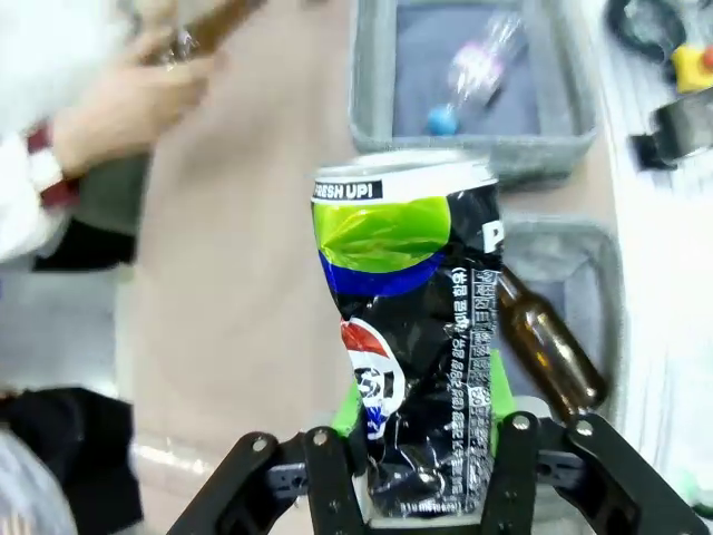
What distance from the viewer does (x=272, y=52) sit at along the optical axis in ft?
1.61

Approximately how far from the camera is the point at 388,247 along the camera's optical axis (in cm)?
9.4

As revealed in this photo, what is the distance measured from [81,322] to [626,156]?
2.07 m

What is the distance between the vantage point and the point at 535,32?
38.4 cm

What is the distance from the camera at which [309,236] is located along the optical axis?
44.3cm

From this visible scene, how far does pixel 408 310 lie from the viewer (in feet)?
0.33

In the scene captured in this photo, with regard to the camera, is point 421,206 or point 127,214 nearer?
point 421,206

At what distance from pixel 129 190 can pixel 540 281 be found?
1.991 feet

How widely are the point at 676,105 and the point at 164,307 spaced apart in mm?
735

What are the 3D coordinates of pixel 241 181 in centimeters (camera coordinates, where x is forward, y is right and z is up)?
(47.6, -14.2, 11.4)

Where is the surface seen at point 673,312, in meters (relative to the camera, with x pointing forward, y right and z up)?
(0.440, 0.444, -0.055)

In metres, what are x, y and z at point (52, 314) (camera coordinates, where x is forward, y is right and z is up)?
(1.644, -1.547, -0.211)

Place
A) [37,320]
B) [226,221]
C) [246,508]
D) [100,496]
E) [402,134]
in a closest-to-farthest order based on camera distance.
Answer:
[246,508] → [402,134] → [226,221] → [100,496] → [37,320]

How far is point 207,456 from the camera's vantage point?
0.45 m

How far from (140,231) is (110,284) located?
1324 millimetres

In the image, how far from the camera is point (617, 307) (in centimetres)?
28.7

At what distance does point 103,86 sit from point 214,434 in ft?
1.31

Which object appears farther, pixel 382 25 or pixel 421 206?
pixel 382 25

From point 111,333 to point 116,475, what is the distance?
1.11m

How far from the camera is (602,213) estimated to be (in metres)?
0.36

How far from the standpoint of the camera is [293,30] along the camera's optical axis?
486mm

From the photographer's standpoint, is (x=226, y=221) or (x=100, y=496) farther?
(x=100, y=496)

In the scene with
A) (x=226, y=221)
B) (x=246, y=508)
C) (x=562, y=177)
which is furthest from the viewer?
(x=226, y=221)
